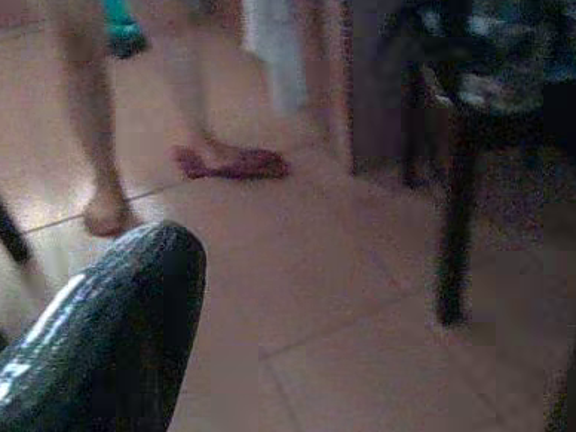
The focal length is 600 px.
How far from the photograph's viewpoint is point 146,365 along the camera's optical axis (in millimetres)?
79

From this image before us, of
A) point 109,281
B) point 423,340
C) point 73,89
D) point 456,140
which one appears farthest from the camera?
point 73,89

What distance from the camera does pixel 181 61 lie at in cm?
124.9

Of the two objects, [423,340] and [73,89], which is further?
[73,89]

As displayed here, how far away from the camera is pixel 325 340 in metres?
0.983

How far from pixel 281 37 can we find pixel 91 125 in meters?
0.417

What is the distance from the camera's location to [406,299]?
1.029 meters

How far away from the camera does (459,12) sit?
0.883 m

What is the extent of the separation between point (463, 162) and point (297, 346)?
0.404 metres

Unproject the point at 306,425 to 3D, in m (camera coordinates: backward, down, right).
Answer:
(-0.882, 0.308, 0.029)

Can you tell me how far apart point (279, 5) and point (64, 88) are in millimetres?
442

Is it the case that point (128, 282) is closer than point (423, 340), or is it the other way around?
point (128, 282)

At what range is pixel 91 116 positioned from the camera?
47.13 inches

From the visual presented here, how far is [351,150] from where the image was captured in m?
1.262

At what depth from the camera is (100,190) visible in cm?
125.6

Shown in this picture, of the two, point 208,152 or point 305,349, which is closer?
point 305,349

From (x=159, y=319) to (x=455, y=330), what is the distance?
947 millimetres

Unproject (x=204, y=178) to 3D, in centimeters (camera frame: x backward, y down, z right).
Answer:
(-134.4, -8.1, -18.0)

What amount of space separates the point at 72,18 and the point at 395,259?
707 mm

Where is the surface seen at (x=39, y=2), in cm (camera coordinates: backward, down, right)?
(-106.7, -36.2, -41.7)

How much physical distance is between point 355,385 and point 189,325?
0.864m

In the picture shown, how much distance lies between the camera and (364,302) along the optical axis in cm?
103.4

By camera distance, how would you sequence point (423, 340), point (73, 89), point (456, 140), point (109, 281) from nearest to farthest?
point (109, 281), point (456, 140), point (423, 340), point (73, 89)
